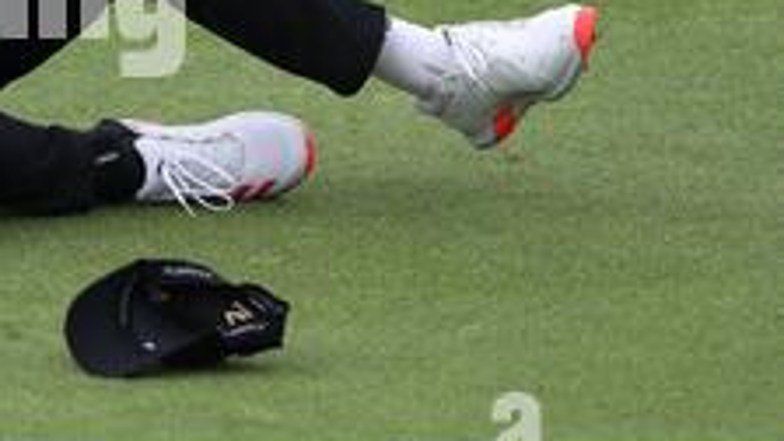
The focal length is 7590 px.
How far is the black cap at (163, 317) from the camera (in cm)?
1150.8
